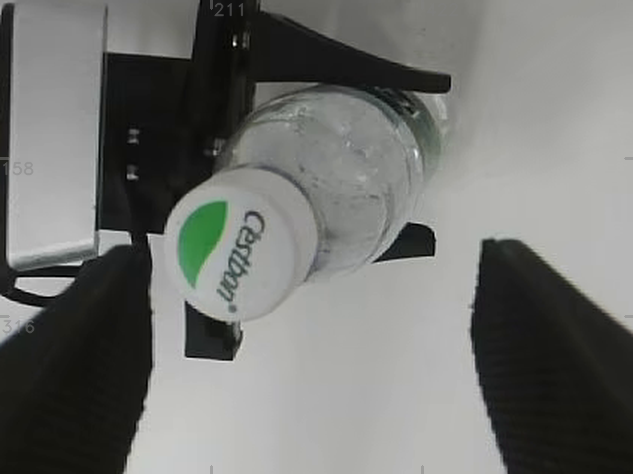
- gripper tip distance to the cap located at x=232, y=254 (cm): 2.8
